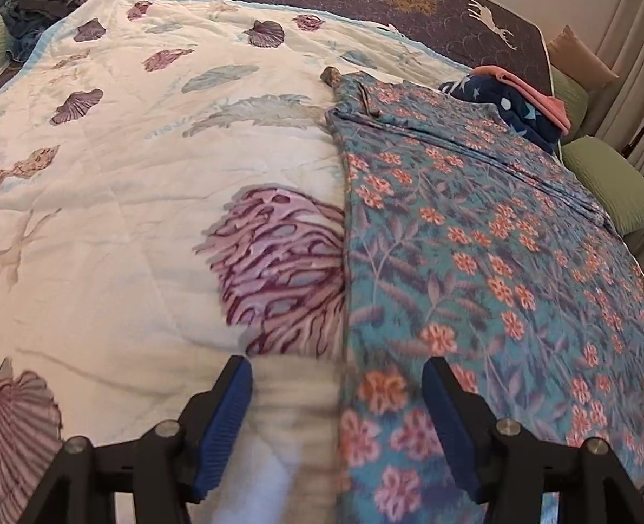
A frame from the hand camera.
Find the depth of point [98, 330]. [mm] Approx. 118 mm
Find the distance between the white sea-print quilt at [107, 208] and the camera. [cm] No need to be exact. Approx. 18 cm
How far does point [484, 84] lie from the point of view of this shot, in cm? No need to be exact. Approx. 51 cm
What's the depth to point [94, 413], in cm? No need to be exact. Approx. 9 cm
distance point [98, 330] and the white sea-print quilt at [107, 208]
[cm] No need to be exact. Approx. 10 cm
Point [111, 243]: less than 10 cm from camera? Nope
